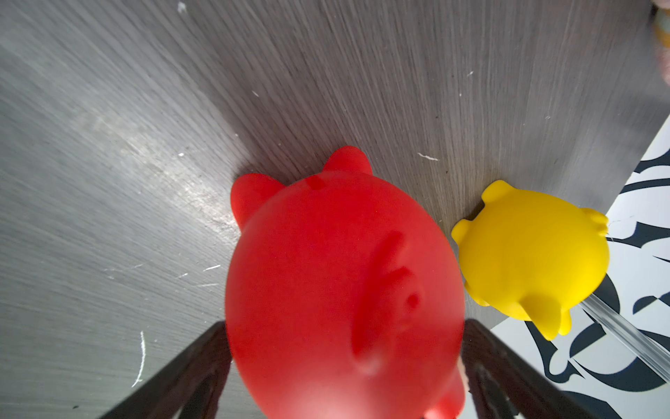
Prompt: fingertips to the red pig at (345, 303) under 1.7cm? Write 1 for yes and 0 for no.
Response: 0

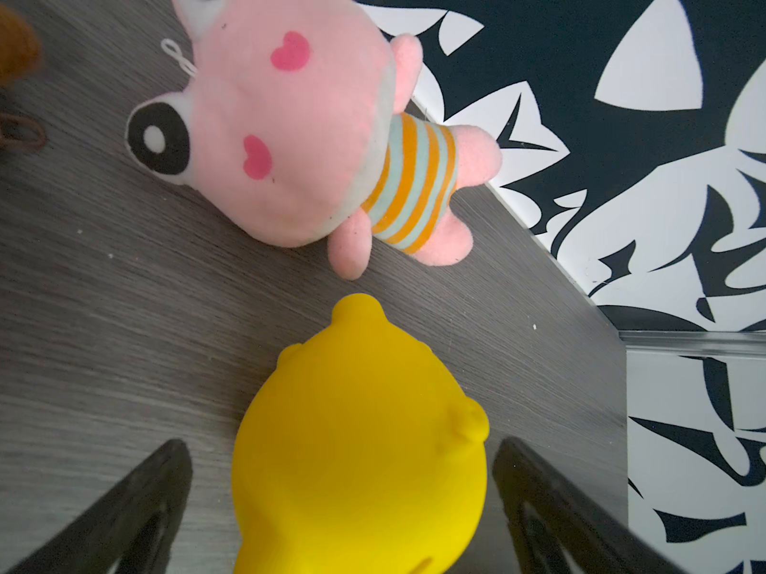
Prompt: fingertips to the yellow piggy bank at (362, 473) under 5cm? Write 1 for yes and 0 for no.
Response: 1

